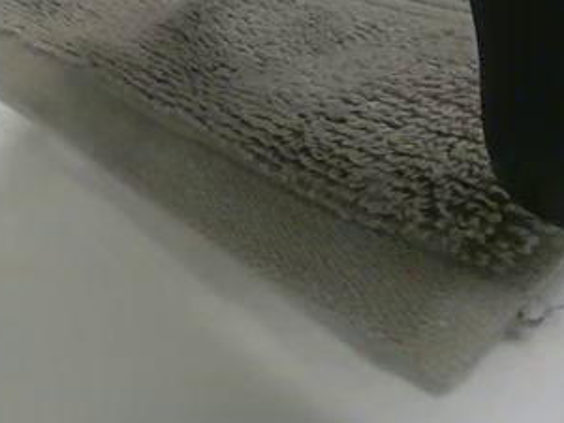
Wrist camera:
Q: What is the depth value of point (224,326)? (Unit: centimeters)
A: 12.8
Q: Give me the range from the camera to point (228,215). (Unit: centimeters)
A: 14.4
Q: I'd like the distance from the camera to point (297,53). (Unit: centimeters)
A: 17.1
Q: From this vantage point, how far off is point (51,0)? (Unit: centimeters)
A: 23.5
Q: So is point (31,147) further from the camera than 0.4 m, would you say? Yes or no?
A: no
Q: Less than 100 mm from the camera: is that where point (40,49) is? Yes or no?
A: no
